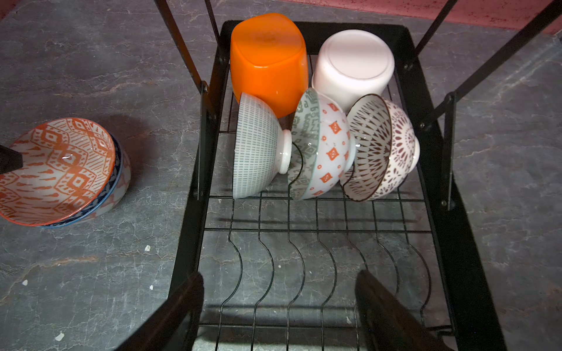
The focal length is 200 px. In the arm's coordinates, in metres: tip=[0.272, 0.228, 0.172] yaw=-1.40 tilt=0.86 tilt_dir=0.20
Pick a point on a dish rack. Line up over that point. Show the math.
Dish rack: pixel (188, 243)
Where the gripper would land: (281, 268)
Gap right in the image ≈ -0.093 m
Gap up in the image ≈ 0.024 m
Image right, in the arm's axes = (cos(yaw), sin(yaw)) = (cos(-1.40), sin(-1.40)) = (0.170, -0.985)
Image up, in the arm's axes = (-sin(yaw), cos(yaw)) = (0.985, 0.170)
Move = gap right * image right + gap up * image up = -0.093 * (0.170, -0.985) + 0.024 * (0.985, 0.170) = (0.008, 0.096) m
Target = tip + move = (0.272, 0.228) + (0.008, 0.096) = (0.280, 0.324) m
Distance to move = sqrt(0.008^2 + 0.096^2) = 0.096 m
Lined up already (within 0.02 m)? 0.096 >= 0.02, so no
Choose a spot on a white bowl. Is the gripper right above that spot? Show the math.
White bowl: pixel (353, 60)
Where the gripper would land: (281, 268)
Gap right in the image ≈ 0.099 m
Gap up in the image ≈ 0.233 m
Image right, in the arm's axes = (cos(yaw), sin(yaw)) = (cos(-1.40), sin(-1.40)) = (0.170, -0.985)
Image up, in the arm's axes = (-sin(yaw), cos(yaw)) = (0.985, 0.170)
Move = gap right * image right + gap up * image up = 0.099 * (0.170, -0.985) + 0.233 * (0.985, 0.170) = (0.246, -0.058) m
Target = tip + move = (0.272, 0.228) + (0.246, -0.058) = (0.518, 0.170) m
Distance to move = sqrt(0.246^2 + (-0.058)^2) = 0.253 m
Lined up (within 0.02 m)? 0.253 >= 0.02, so no
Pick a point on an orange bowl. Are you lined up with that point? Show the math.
Orange bowl: pixel (267, 60)
Where the gripper would land: (281, 268)
Gap right in the image ≈ -0.010 m
Gap up in the image ≈ 0.206 m
Image right, in the arm's axes = (cos(yaw), sin(yaw)) = (cos(-1.40), sin(-1.40)) = (0.170, -0.985)
Image up, in the arm's axes = (-sin(yaw), cos(yaw)) = (0.985, 0.170)
Move = gap right * image right + gap up * image up = -0.010 * (0.170, -0.985) + 0.206 * (0.985, 0.170) = (0.201, 0.045) m
Target = tip + move = (0.272, 0.228) + (0.201, 0.045) = (0.473, 0.273) m
Distance to move = sqrt(0.201^2 + 0.045^2) = 0.206 m
Lined up (within 0.02 m)? 0.206 >= 0.02, so no
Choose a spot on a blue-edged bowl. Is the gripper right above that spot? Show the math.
Blue-edged bowl: pixel (113, 182)
Where the gripper would land: (281, 268)
Gap right in the image ≈ -0.185 m
Gap up in the image ≈ 0.086 m
Image right, in the arm's axes = (cos(yaw), sin(yaw)) = (cos(-1.40), sin(-1.40)) = (0.170, -0.985)
Image up, in the arm's axes = (-sin(yaw), cos(yaw)) = (0.985, 0.170)
Move = gap right * image right + gap up * image up = -0.185 * (0.170, -0.985) + 0.086 * (0.985, 0.170) = (0.053, 0.197) m
Target = tip + move = (0.272, 0.228) + (0.053, 0.197) = (0.325, 0.425) m
Distance to move = sqrt(0.053^2 + 0.197^2) = 0.204 m
Lined up (within 0.02 m)? 0.204 >= 0.02, so no
